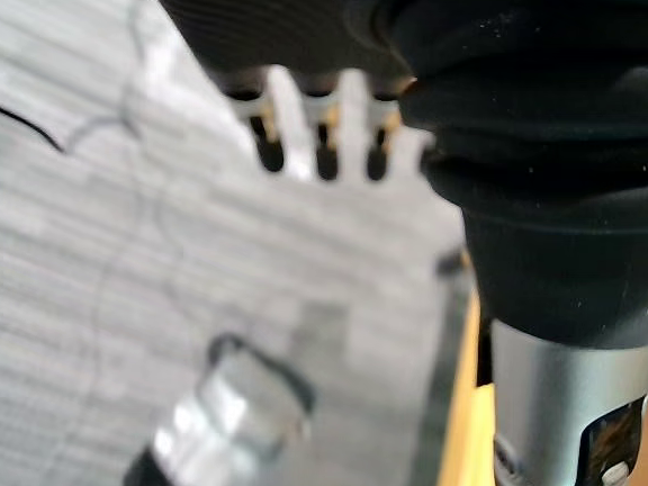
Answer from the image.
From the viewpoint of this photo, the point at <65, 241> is 0.515 meters away.
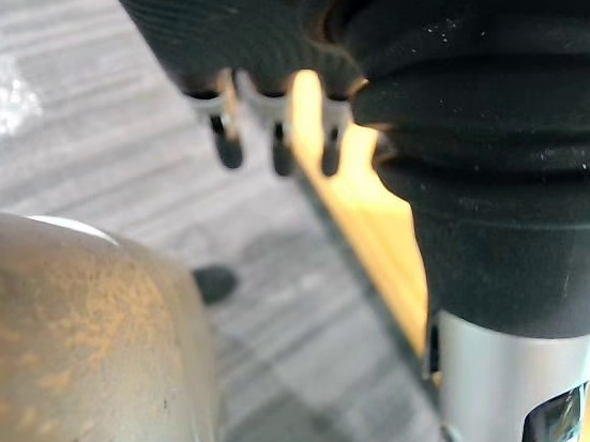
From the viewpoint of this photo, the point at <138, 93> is 0.577 meters away.
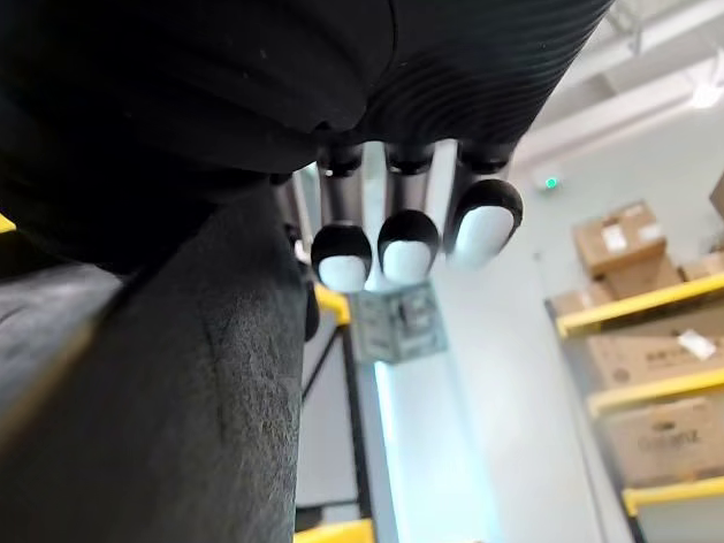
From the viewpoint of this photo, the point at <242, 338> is 0.071 meters away.
